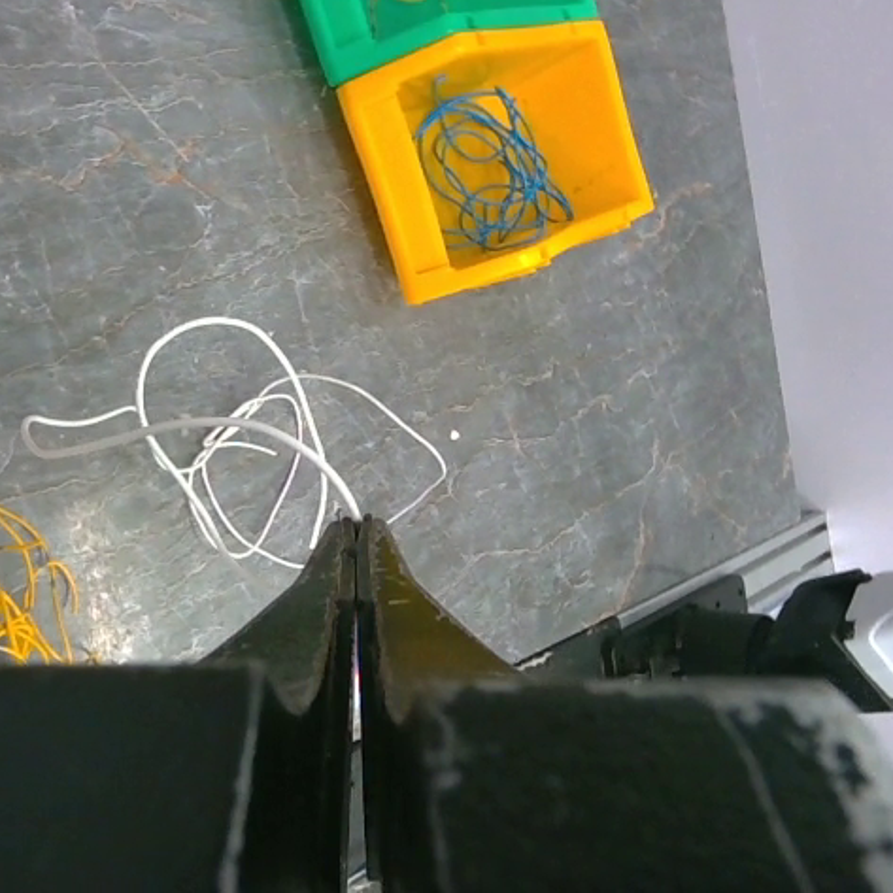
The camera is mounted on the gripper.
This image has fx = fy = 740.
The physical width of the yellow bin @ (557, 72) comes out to 123 millimetres.
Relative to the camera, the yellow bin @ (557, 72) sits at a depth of 461 millimetres.
